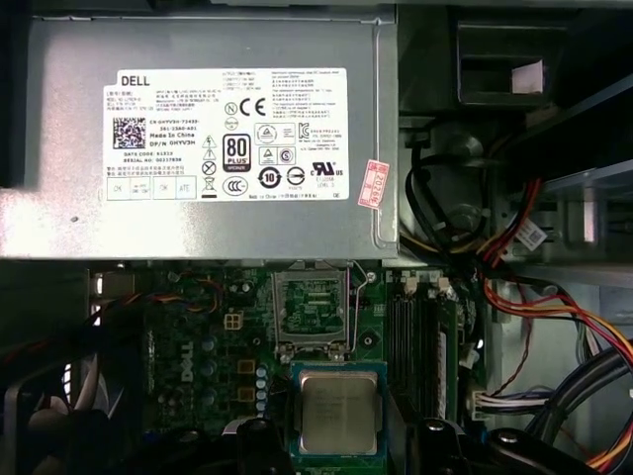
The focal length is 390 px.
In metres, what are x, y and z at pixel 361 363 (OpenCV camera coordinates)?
(0.018, 0.049, 0.156)

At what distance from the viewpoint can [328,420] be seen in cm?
15.0

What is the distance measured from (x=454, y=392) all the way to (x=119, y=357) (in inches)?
7.35

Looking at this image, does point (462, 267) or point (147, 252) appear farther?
point (462, 267)

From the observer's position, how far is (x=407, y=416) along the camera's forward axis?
120mm

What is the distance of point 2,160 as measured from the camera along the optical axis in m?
0.118

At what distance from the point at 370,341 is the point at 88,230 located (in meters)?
0.193

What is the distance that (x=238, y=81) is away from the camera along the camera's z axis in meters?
0.124

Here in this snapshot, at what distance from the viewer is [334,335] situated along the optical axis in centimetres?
26.3

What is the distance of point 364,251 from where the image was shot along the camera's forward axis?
125mm

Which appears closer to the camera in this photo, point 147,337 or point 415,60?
point 415,60

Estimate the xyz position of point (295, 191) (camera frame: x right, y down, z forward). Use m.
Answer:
(-0.007, -0.016, 0.124)

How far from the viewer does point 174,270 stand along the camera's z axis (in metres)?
0.264

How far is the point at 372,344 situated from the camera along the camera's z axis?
0.266 metres

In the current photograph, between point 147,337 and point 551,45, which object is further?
point 147,337

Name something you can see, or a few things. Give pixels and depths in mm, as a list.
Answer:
- open socket (312, 308): 265 mm
- cpu (338, 414): 150 mm
- grey power supply (199, 130): 124 mm

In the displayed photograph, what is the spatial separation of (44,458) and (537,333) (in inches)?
11.74

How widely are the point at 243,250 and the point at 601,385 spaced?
0.649 ft
